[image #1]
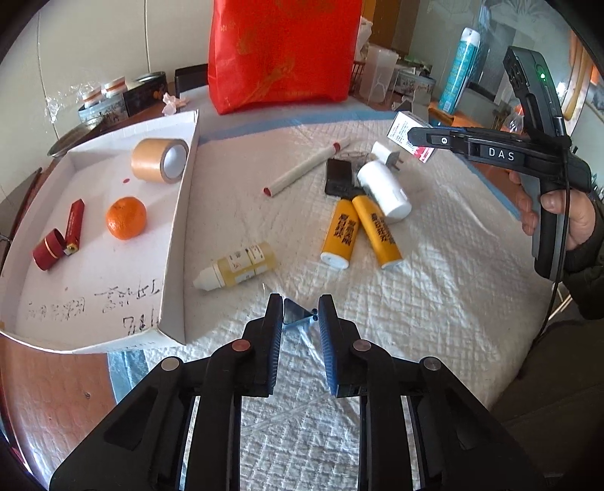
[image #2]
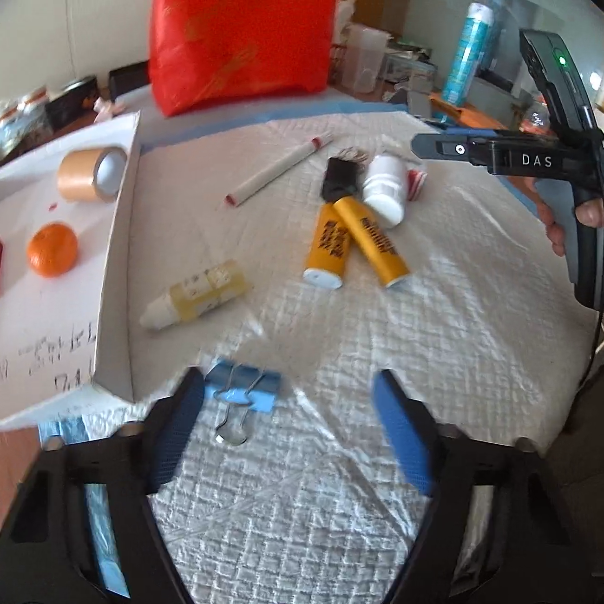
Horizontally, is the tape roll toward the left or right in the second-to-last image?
Left.
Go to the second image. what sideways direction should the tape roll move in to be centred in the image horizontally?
Right.
